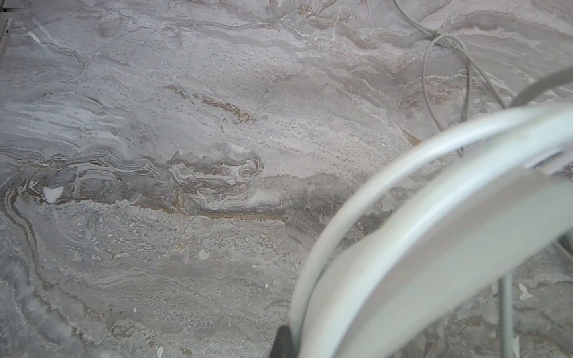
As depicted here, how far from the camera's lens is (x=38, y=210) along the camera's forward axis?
29.7 cm

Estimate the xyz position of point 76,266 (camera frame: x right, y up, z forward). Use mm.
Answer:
(-208, -81, 276)

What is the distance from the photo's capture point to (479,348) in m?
0.239

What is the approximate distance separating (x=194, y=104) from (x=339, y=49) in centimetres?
19.8

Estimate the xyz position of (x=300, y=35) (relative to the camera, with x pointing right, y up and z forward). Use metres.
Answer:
(0.020, 0.180, 0.368)

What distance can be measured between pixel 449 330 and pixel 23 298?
1.331 feet

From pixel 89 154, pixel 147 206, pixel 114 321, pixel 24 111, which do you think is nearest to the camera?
pixel 114 321

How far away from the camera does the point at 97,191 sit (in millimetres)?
302

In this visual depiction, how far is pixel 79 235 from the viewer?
0.286 metres

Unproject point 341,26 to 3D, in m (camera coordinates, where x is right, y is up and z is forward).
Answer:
(0.077, 0.195, 0.372)

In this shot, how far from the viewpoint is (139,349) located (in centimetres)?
24.9

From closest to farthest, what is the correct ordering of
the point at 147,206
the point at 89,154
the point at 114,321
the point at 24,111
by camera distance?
the point at 114,321 < the point at 147,206 < the point at 89,154 < the point at 24,111

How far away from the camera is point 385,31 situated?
14.47 inches

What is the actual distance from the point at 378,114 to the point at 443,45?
141 mm

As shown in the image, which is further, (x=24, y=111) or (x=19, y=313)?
(x=24, y=111)

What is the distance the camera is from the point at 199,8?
15.34 inches

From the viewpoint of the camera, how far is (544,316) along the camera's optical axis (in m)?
0.245

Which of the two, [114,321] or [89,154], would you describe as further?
[89,154]

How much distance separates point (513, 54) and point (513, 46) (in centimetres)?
1.3

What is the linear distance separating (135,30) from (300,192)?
1.010ft

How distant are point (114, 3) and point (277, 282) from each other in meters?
0.422

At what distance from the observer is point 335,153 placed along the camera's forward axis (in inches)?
12.13

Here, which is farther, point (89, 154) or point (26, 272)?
point (89, 154)
